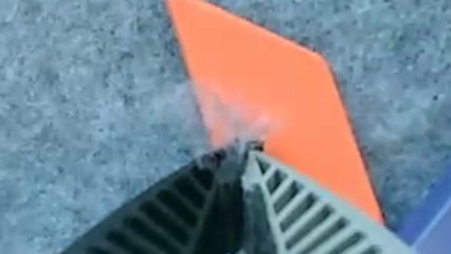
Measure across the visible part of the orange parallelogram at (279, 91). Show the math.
Real size: about 1.8 cm
Endpoints: (257, 133), (305, 46)
Size in the image = sqrt((305 - 257)^2 + (133 - 46)^2) = 99 px
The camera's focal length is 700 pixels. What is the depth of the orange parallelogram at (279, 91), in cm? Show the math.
Depth = focal length * real size / size in the image = 700 * 1.8 / 99 = 12.7 cm
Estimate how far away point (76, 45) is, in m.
0.144
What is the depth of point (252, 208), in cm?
11.1
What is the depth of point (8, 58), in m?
0.146
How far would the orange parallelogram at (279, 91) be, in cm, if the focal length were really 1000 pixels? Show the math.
Depth = focal length * real size / size in the image = 1000 * 1.8 / 99 = 18.2 cm
